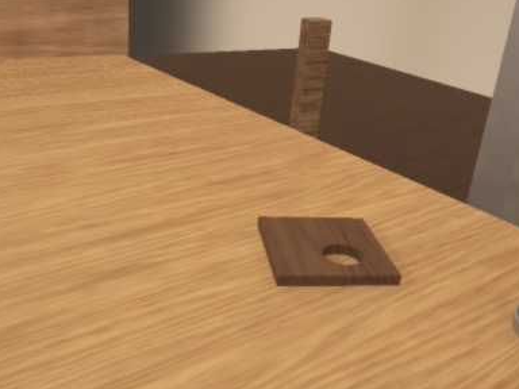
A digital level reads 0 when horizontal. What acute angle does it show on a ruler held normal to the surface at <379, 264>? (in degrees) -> 90°.
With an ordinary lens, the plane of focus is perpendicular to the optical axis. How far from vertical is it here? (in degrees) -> 23°.
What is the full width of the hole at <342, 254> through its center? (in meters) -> 0.029 m.
